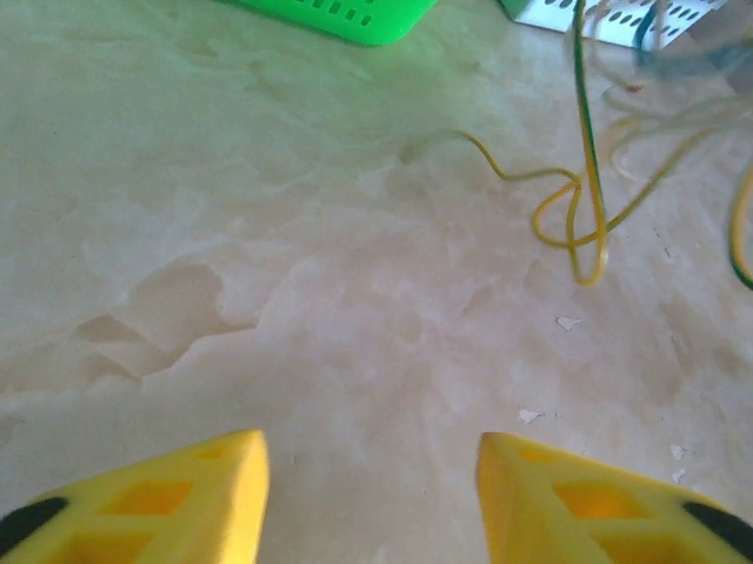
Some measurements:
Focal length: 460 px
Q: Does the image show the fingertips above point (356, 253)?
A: No.
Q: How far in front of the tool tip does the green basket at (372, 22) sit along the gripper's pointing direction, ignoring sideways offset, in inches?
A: Around 6.3 inches.
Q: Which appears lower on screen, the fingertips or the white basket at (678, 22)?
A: The fingertips.
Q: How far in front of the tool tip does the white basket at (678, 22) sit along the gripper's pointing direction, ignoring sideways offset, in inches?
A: Around 13.6 inches.
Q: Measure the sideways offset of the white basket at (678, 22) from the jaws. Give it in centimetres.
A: 24.0 centimetres right.
